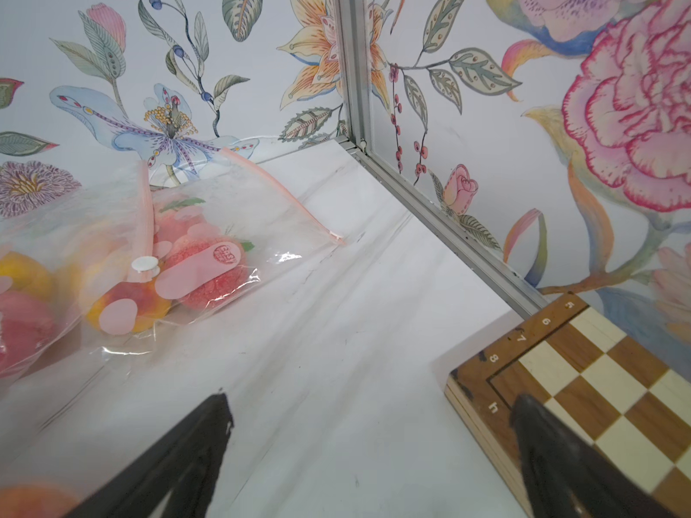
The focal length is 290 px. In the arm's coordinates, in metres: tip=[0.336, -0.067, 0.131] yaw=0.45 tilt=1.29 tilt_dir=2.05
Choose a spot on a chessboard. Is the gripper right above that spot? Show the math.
Chessboard: pixel (635, 404)
Where the gripper would land: (384, 491)
Offset right in the picture ≈ 0.149 m
Offset up in the picture ≈ 0.032 m
Picture right, in the arm's axes = (cos(yaw), sin(yaw)) = (cos(0.45), sin(0.45)) = (0.900, 0.435)
Picture up, in the arm's axes = (-sin(yaw), cos(yaw)) = (-0.435, 0.900)
Move = offset right × picture right + offset up × picture up = 0.149 × (0.900, 0.435) + 0.032 × (-0.435, 0.900) = (0.120, 0.094) m
Target = tip + move = (0.336, -0.067) + (0.120, 0.094) = (0.456, 0.027) m
Length of the move = √(0.120² + 0.094²) = 0.152 m
Lined up (within 0.02 m)? 0.152 ≥ 0.02, so no
